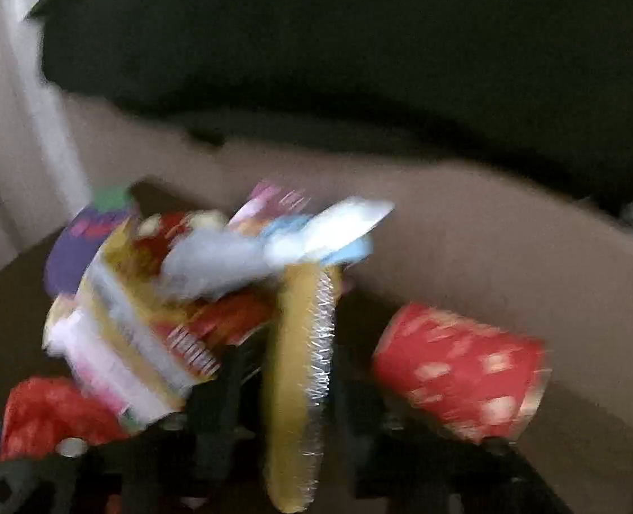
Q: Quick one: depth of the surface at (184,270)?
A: Maybe 17.8 centimeters.
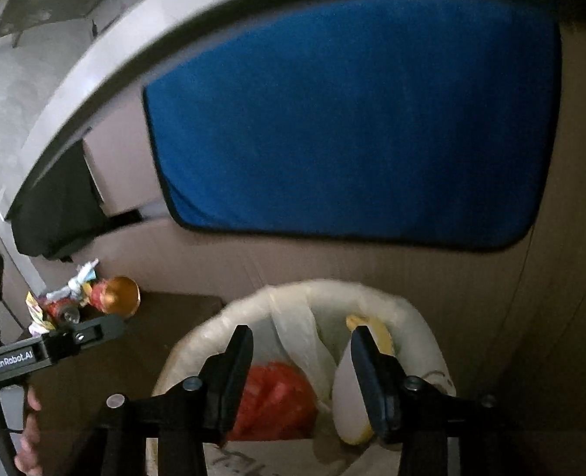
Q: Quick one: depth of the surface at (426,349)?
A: Maybe 16.1 centimeters.
